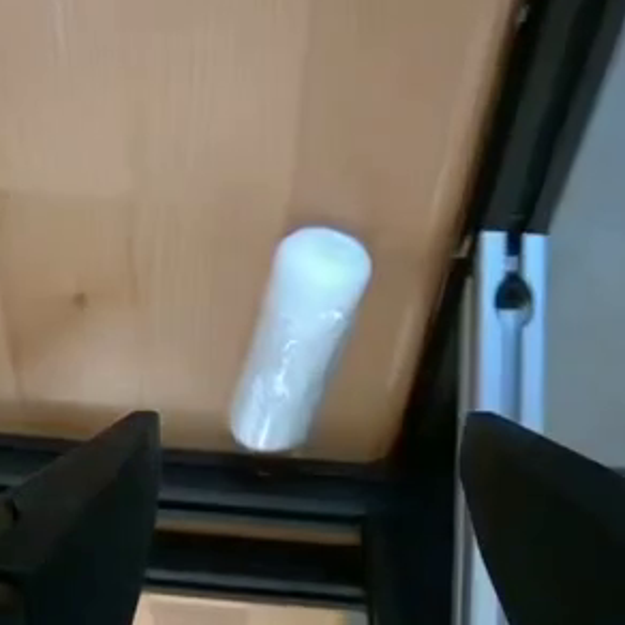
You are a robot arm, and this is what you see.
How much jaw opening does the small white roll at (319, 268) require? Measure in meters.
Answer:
0.032 meters
